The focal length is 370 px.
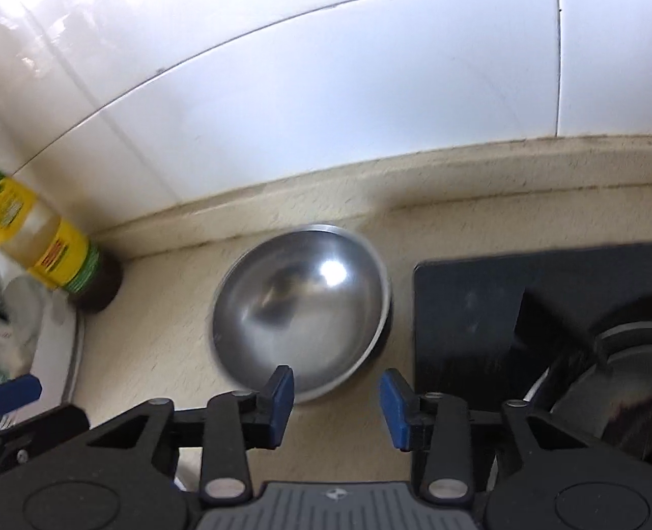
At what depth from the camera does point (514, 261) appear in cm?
23.8

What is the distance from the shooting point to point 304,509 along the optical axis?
50 millimetres

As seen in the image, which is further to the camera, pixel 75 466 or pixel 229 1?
pixel 229 1

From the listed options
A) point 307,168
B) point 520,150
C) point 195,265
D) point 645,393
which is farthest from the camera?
point 195,265

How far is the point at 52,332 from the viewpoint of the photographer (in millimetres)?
313

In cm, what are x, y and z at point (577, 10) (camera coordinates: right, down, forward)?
(14.8, -15.6, 15.3)

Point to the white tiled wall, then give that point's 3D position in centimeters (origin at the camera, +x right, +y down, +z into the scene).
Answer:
(333,86), at (0.4, -11.7, 23.4)

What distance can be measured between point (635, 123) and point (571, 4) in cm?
11.3

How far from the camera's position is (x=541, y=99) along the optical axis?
0.214 metres

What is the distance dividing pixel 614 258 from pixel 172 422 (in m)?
0.272

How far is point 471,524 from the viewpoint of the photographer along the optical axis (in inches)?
1.77

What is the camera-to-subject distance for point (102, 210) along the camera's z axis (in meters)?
0.352

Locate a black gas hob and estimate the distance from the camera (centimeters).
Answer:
(613, 340), 17.3 centimeters

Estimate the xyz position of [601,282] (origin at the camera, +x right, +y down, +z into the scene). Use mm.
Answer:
(182, 8, 206)

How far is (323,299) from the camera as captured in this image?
245mm

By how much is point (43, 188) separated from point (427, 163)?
38.1 centimetres

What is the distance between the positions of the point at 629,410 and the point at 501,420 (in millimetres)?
140

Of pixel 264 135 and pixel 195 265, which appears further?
pixel 195 265

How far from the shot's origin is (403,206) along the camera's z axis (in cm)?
29.9
